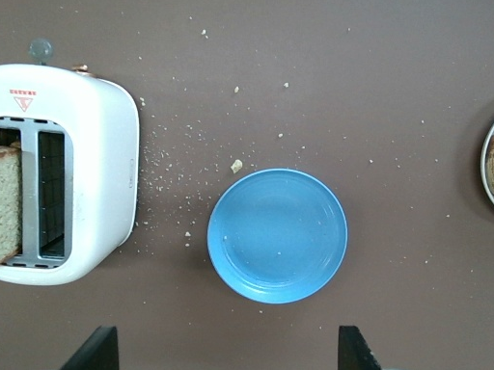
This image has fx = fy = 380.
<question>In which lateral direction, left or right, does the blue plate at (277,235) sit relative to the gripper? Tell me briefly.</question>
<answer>Right, as far as I can tell.</answer>
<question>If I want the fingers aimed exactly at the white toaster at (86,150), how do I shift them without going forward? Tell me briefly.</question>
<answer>Move 15.2 centimeters left and 8.6 centimeters up to align with the white toaster at (86,150).</answer>
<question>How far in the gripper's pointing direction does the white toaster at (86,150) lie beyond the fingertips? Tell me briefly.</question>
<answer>Around 20.5 centimeters to go.</answer>
